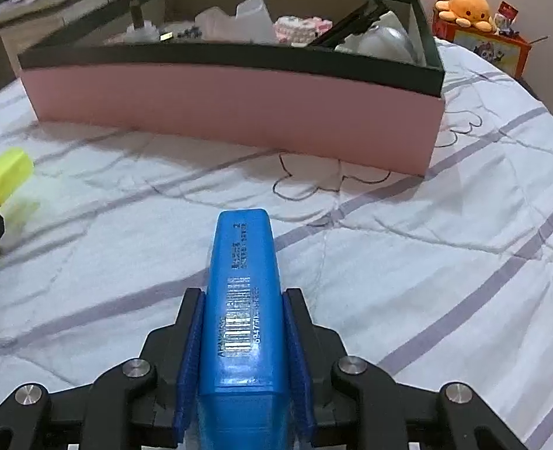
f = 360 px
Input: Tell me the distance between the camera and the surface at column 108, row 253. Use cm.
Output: 14.1
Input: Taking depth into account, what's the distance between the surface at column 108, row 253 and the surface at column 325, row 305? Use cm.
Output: 9.1
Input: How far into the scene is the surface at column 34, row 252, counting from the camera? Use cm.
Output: 13.9
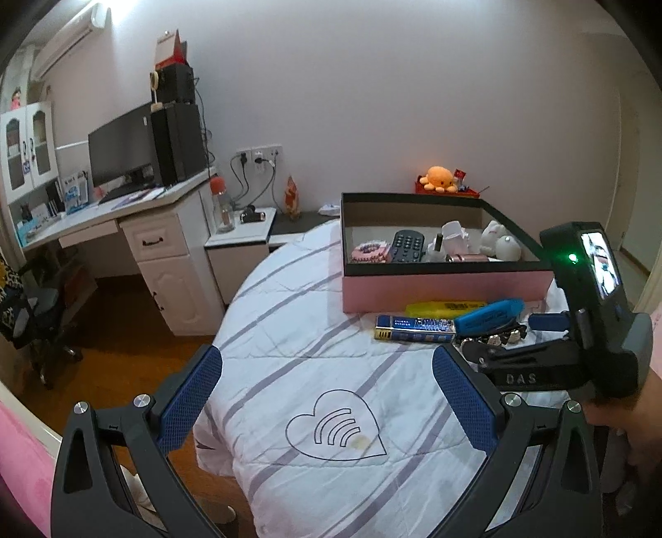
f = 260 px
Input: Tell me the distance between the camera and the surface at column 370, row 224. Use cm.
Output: 43.3
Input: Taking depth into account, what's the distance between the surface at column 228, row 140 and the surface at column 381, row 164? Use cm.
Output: 83.0
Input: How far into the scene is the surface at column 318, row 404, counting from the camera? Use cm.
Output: 17.4
